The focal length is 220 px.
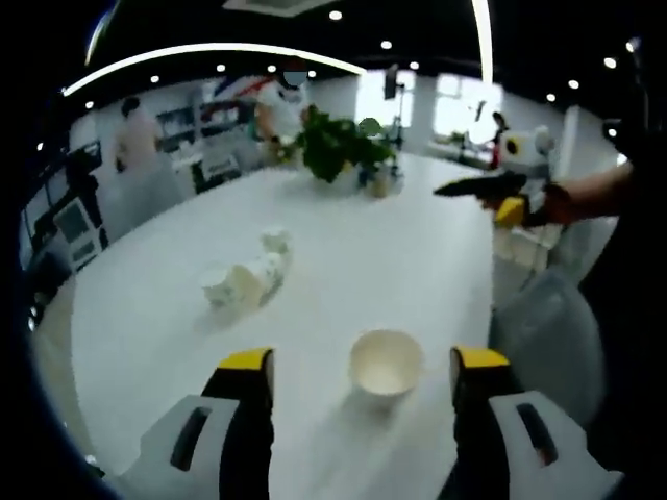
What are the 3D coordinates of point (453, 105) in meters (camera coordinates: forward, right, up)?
(3.742, 2.139, 3.334)

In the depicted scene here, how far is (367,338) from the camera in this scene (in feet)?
0.693

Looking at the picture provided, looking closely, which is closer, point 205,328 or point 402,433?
point 402,433

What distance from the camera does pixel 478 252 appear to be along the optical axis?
0.527m

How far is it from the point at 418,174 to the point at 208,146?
2518 mm

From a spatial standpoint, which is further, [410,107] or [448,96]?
[410,107]

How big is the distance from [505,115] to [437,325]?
5.230m

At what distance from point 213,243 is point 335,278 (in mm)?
365

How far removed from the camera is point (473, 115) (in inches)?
88.08

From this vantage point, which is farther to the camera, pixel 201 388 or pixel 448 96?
pixel 448 96

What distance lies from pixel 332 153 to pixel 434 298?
1.806ft

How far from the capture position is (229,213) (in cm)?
66.3

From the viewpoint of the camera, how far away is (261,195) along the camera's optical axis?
2.632 ft

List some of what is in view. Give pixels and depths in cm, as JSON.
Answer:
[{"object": "potted plant", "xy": [339, 146], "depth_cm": 64.1}]

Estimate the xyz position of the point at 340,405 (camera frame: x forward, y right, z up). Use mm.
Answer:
(230, -21, -185)

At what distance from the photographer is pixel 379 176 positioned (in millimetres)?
754

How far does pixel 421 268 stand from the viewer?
466mm

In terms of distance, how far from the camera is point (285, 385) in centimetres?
24.5
